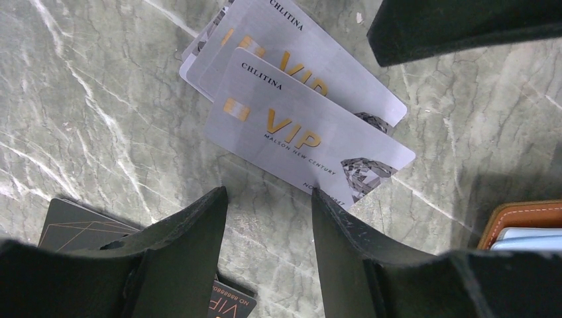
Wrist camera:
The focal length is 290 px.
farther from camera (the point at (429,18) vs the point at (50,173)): point at (50,173)
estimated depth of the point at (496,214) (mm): 135
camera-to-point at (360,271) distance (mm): 62
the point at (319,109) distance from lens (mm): 132
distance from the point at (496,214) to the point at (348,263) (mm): 106
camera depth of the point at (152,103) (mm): 138
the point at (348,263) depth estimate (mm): 73
